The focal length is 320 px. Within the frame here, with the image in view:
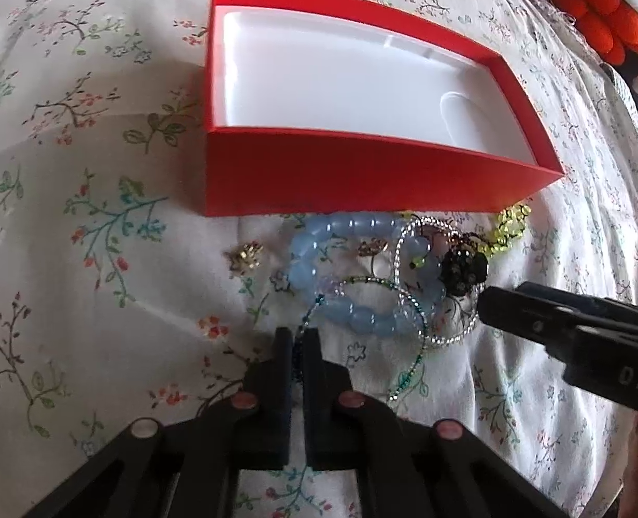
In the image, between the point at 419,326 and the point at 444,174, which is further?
the point at 419,326

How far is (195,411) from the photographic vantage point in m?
0.103

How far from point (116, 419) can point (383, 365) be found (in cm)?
11.3

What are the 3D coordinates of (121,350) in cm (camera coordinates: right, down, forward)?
(-7.2, 3.4, 9.8)

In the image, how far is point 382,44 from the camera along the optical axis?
138 mm

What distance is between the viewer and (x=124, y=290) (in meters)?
0.103

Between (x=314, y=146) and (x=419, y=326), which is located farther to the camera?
(x=419, y=326)

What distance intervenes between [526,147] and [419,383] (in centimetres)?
14.4

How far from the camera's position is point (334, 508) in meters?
0.108

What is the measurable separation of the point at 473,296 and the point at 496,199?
2.21 inches

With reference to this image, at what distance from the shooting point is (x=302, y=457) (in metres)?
0.112

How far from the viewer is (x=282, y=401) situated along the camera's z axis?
0.263 feet

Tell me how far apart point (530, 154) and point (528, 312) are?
9.6cm

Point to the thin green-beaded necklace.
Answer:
(412, 372)

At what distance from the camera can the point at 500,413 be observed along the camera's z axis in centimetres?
14.5

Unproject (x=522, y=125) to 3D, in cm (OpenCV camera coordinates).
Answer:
(12.6, -8.0, 15.4)

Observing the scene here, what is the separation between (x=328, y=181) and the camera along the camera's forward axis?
11.4cm

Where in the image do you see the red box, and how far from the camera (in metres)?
[360, 185], 0.121 metres

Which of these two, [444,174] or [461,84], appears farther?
[461,84]
